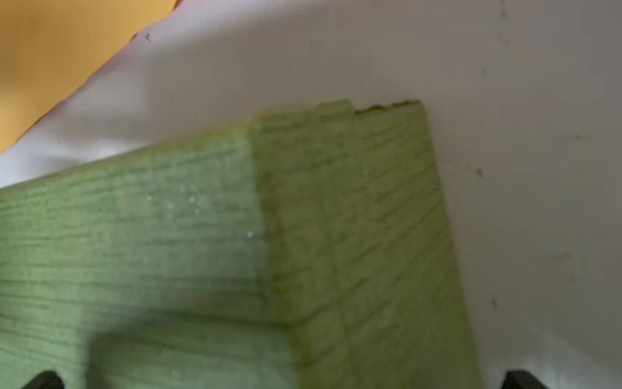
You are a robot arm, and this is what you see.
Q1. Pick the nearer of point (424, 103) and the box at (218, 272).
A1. box at (218, 272)

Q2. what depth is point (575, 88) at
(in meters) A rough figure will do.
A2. 0.10

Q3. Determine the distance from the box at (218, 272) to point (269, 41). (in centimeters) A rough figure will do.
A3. 9

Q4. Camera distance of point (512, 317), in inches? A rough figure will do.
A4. 5

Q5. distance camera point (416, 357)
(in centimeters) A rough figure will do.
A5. 10

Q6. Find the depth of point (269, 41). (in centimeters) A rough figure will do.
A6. 14

